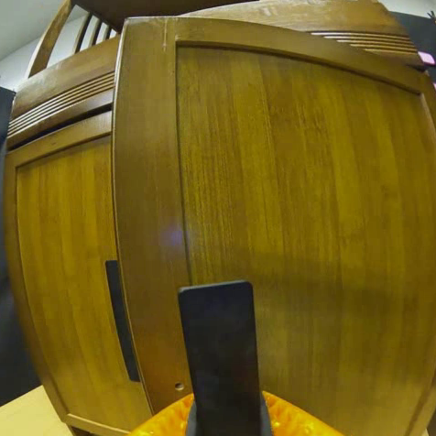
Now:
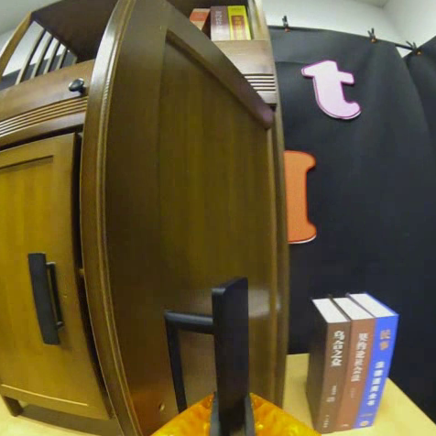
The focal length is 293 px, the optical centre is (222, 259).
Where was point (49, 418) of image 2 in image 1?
out of view
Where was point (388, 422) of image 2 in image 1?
out of view
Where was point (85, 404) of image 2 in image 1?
out of view
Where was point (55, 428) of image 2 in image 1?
out of view
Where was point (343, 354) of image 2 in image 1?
out of view
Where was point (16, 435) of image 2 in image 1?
out of view
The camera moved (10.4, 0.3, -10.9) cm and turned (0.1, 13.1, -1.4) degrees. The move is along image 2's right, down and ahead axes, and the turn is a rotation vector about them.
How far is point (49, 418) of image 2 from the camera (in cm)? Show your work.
Match in image 1: out of view, so can't triangulate
Depth by eye ≈ 52.0 cm
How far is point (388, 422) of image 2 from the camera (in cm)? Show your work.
Match in image 1: out of view, so can't triangulate
Depth by eye ≈ 45.5 cm
